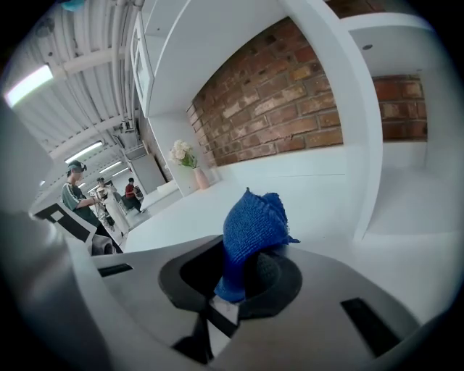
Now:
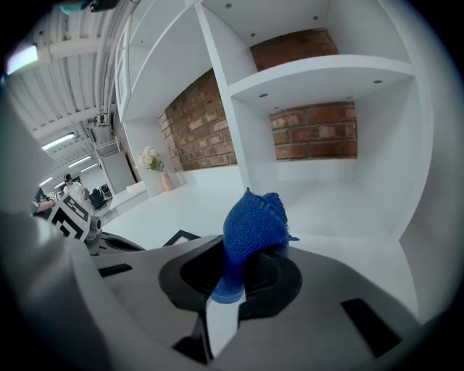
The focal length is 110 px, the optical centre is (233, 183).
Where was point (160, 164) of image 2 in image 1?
[193, 159]
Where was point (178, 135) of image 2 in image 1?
[210, 126]
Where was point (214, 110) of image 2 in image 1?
[255, 90]
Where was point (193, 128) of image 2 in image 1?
[228, 116]
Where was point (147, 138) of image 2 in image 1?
[176, 132]
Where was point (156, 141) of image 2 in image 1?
[185, 136]
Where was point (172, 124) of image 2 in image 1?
[202, 116]
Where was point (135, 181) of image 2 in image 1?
[166, 181]
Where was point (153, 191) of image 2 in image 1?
[186, 190]
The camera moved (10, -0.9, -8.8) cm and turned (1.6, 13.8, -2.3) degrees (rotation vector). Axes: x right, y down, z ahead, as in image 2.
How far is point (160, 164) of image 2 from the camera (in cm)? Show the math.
Match in image 1: (193, 159)
Lens distortion: too large to triangulate
Estimated depth ≈ 59.2 cm
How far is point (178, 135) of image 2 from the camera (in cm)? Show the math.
Match in image 1: (210, 126)
Lens distortion: too large to triangulate
Estimated depth ≈ 68.0 cm
